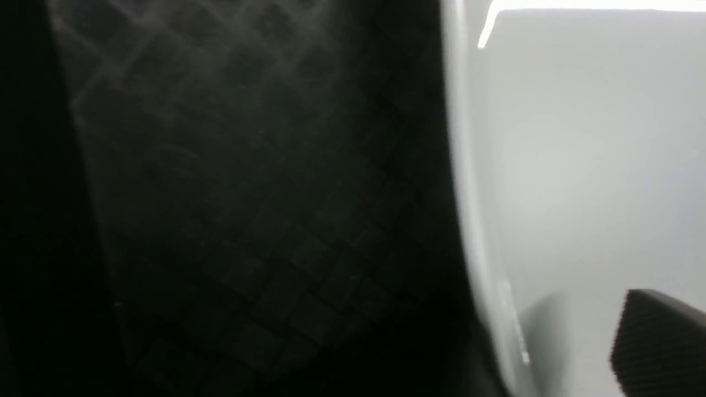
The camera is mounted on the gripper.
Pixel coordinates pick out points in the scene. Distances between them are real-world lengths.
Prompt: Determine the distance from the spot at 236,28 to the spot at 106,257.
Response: 4.0 centimeters

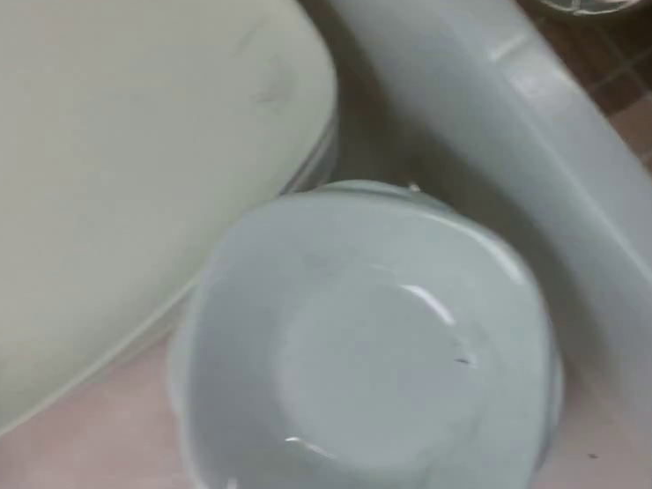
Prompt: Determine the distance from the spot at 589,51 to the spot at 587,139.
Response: 16.0 centimeters

